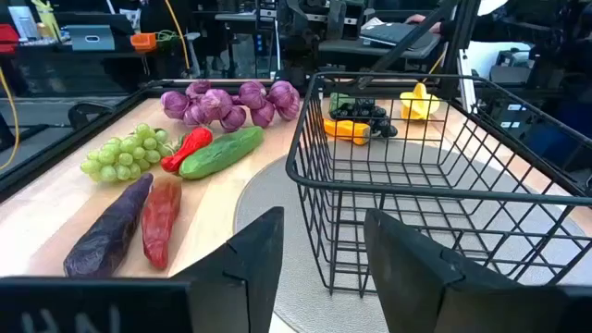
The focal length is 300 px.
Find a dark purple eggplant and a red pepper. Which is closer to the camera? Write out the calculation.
Dark purple eggplant: at (97, 252), depth ≈ 25.8 cm
Red pepper: at (198, 139), depth ≈ 44.8 cm
Comparison: 25.8 < 44.8
Closer: dark purple eggplant
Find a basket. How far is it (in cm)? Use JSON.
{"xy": [455, 176], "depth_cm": 43.5}
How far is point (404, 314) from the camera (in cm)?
7.4
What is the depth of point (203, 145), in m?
0.451
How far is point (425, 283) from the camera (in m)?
0.064
